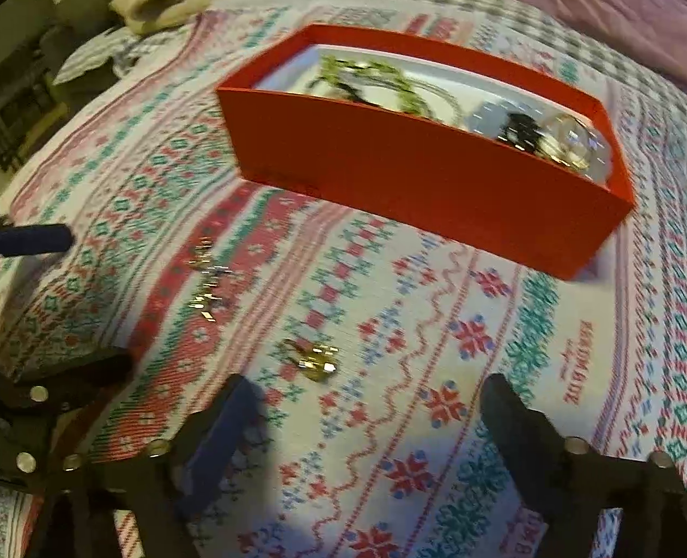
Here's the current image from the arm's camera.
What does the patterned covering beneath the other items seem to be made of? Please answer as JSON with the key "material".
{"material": "fabric"}
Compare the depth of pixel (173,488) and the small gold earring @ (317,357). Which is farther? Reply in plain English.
I think the small gold earring @ (317,357).
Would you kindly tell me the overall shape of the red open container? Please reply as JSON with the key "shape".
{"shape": "rectangular"}
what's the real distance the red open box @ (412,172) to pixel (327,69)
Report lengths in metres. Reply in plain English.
0.083 m
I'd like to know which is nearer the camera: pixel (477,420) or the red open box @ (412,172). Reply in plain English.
That would be pixel (477,420).
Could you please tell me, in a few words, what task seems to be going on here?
Tidying jewellery into a box
